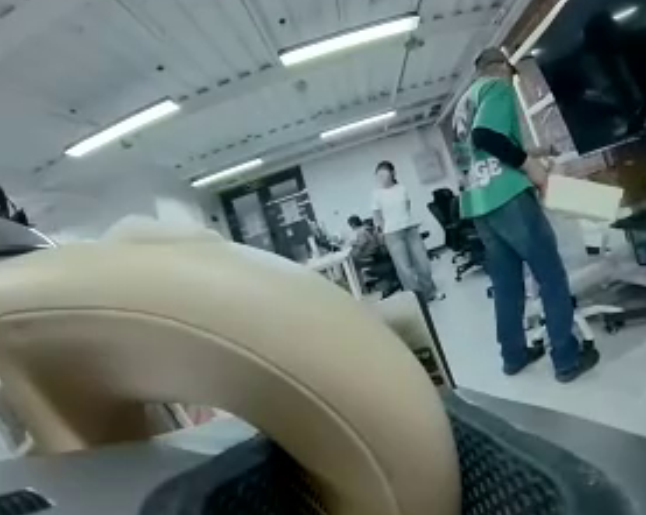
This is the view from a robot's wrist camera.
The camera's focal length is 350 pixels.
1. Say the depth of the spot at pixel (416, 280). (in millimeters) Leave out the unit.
3499
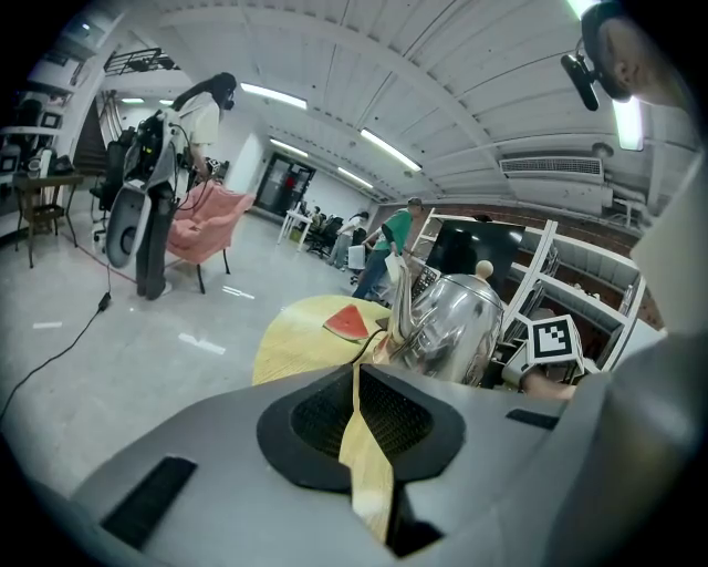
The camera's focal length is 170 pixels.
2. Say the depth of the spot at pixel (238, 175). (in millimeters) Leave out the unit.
3569
